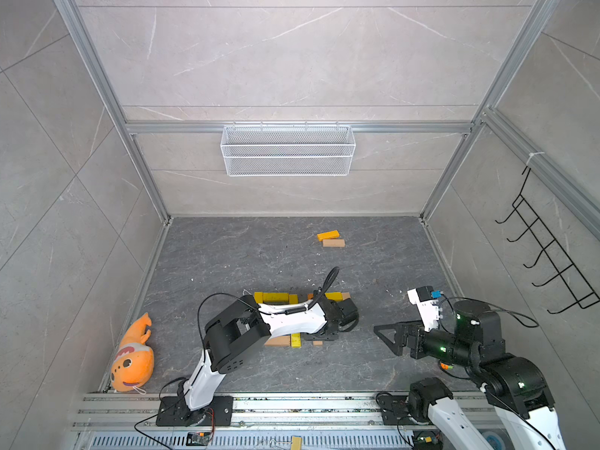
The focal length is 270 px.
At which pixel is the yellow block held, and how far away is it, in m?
(267, 297), 0.962 m
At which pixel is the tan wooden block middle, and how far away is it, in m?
(328, 243), 1.122 m
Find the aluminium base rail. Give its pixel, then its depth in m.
(260, 421), 0.744 m
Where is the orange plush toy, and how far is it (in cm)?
(133, 364), 74.0 cm
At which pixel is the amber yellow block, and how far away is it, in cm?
(334, 234), 116.2 cm
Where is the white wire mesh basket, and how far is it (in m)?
(325, 154), 0.898 m
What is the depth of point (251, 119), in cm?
92.7
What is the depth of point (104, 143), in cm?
86.2
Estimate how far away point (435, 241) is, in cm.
121.3
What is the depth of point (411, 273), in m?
1.05
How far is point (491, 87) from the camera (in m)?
0.85
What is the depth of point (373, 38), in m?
0.75
